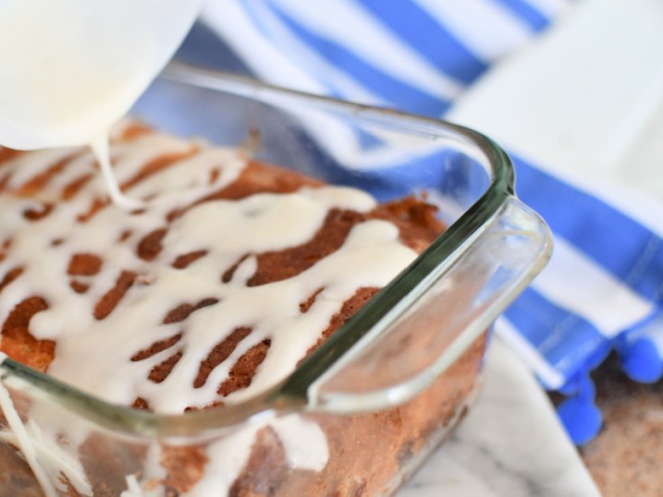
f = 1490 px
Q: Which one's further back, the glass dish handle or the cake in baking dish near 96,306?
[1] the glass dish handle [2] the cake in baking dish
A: 2
